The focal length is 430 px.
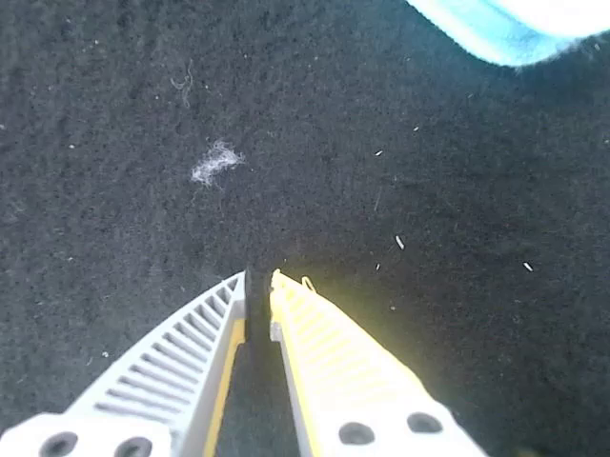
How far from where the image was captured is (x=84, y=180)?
150mm

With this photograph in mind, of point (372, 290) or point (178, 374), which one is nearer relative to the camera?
point (178, 374)

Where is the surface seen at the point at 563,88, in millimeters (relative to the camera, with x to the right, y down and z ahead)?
(90, -45, 145)

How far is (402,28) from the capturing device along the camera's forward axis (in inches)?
5.86

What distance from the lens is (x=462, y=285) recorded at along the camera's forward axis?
0.142 meters

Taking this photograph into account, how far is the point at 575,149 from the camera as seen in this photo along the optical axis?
0.144 meters

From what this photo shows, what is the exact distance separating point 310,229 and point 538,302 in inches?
3.05

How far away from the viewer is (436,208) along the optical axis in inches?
5.69

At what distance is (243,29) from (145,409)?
0.121 meters

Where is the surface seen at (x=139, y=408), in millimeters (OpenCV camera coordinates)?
(-28, 33, 78)

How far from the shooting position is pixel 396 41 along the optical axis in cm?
14.9

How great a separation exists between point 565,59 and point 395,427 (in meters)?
0.137

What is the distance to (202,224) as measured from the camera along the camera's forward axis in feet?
0.485

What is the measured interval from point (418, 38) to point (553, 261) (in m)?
0.086

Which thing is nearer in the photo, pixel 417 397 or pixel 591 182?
pixel 417 397

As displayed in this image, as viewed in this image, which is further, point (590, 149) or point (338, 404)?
point (590, 149)

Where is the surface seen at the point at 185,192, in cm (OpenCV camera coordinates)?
(-3.7, -1.0, 14.9)

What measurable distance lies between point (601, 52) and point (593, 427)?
12.2 cm

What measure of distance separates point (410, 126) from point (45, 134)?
0.125 m

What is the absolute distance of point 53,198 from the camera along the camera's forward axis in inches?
5.81

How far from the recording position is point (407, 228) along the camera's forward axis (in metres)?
0.145
